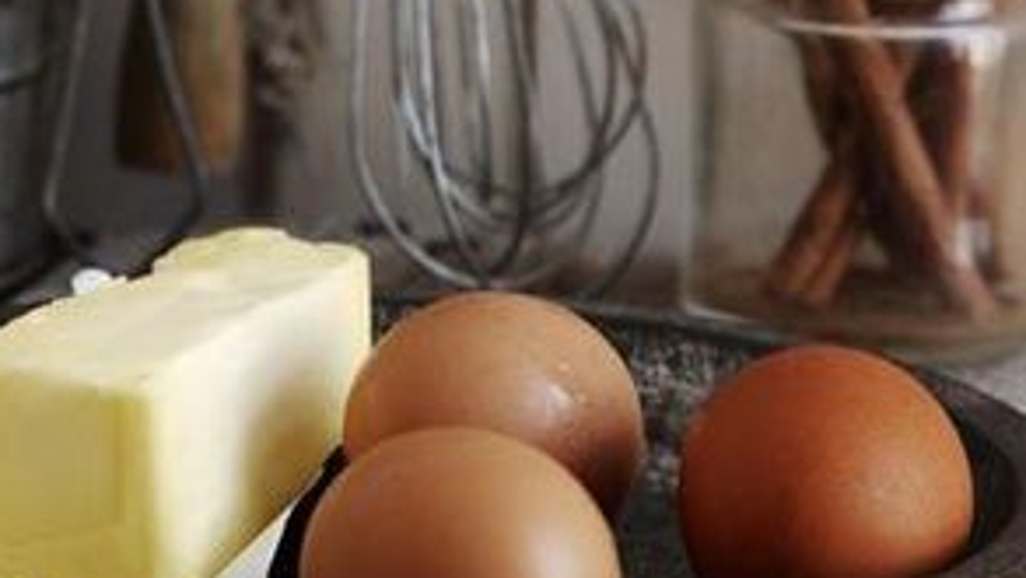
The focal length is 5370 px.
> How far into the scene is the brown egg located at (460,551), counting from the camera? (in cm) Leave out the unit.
79.5
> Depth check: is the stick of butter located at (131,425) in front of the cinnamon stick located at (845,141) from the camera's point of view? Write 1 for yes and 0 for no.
1
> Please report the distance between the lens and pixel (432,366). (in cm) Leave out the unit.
84.4
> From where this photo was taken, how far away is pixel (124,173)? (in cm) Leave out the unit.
112.9
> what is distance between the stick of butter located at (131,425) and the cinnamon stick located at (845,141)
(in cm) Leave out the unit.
24.5
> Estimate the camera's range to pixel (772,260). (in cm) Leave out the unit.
103.8
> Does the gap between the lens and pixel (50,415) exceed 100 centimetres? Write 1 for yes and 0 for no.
0
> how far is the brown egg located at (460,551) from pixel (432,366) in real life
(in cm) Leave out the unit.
5.4
